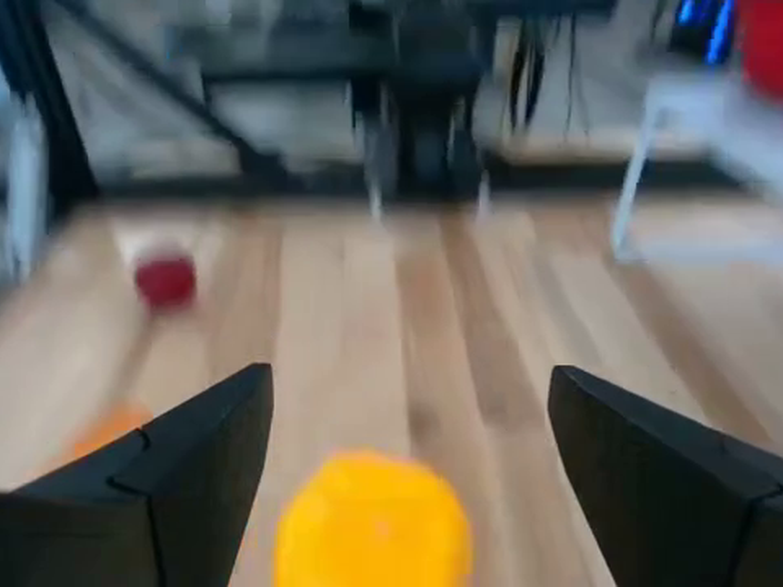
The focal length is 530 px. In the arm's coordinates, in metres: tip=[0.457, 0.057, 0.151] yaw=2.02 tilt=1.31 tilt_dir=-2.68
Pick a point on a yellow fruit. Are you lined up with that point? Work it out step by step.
Yellow fruit: at (371, 520)
Where the gripper would land if lowered vertically: below the picture
Error right in the picture: about -0.012 m
Error up in the picture: about 0.024 m
Picture right, in the arm's axes = (cos(yaw), sin(yaw)) = (cos(2.02), sin(2.02)) = (-0.434, 0.901)
Picture up, in the arm's axes = (-sin(yaw), cos(yaw)) = (-0.901, -0.434)
Move = error right * picture right + error up * picture up = -0.012 * (-0.434, 0.901) + 0.024 * (-0.901, -0.434) = (-0.016, -0.021) m
Goal = tip + move = (0.457, 0.057) + (-0.016, -0.021) = (0.441, 0.036) m
Length of the move = sqrt((-0.016)^2 + (-0.021)^2) = 0.026 m
Lined up (within 0.02 m)? 0.026 >= 0.02, so no
